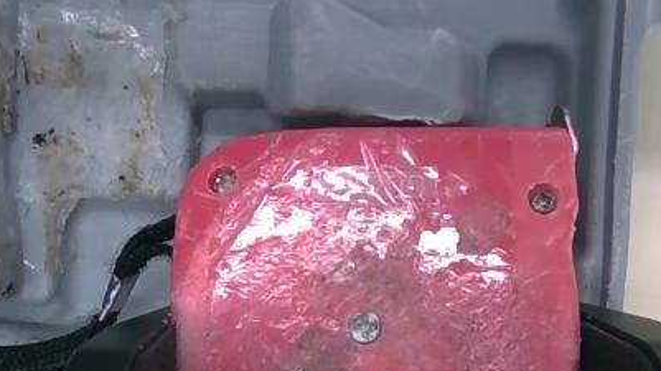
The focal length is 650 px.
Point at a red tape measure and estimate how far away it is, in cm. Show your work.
Position in the image: (373, 345)
Edge pixels: (177, 331), (577, 331)
Span in pixels = 577 - 177 = 400 px
True span: about 5.4 cm
Distance from the camera = focal length * true span / span in pixels = 650 * 5.4 / 400 = 8.8 cm
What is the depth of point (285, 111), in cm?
10.8
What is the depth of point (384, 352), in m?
0.086
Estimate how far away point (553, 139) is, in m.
0.090
